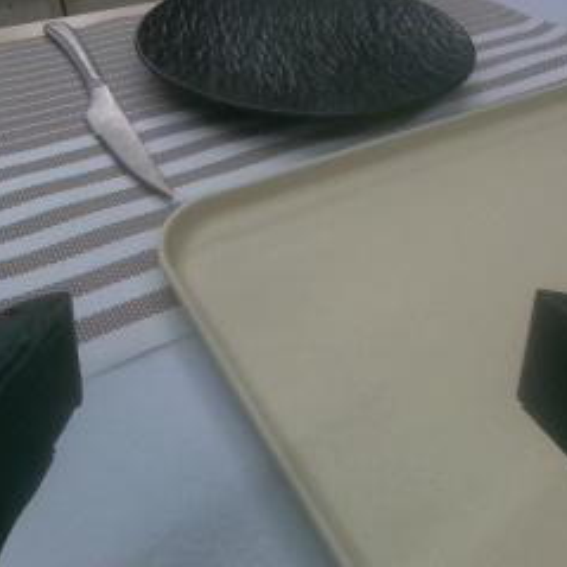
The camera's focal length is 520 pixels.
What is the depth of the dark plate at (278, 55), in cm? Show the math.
Actual span ≈ 19.7 cm
Opposite edges: (141, 56), (473, 56)
Span in the image = 473 - 141 = 332 px
Depth = focal length × actual span / span in the image = 520 × 19.7 / 332 = 30.9 cm
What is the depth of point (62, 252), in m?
0.211
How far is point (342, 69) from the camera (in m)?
0.314
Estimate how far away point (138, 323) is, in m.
0.189
